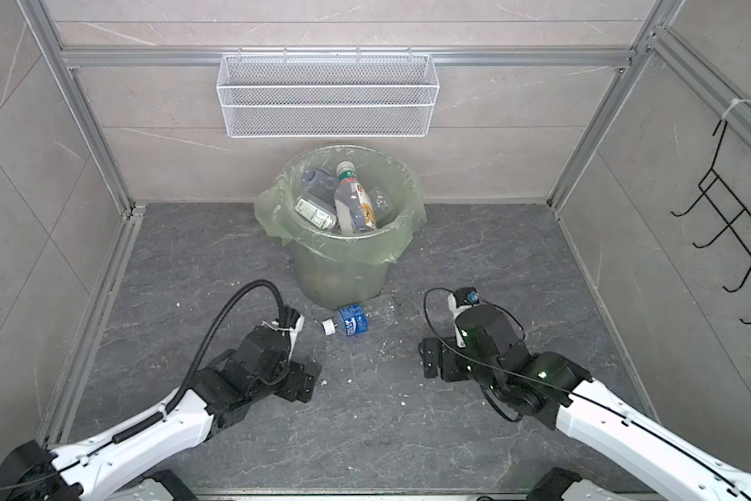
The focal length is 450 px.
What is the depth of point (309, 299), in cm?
103.2
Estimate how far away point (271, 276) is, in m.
1.08
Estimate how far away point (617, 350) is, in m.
1.01
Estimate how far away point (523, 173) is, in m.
1.20
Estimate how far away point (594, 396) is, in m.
0.53
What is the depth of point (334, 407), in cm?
88.4
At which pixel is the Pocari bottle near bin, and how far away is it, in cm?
(353, 320), 93.8 cm
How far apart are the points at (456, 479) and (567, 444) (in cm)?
22.7
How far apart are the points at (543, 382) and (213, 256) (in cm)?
79.8
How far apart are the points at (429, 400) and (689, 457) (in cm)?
47.3
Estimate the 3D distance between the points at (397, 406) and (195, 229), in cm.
66.0
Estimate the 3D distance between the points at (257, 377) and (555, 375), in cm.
39.7
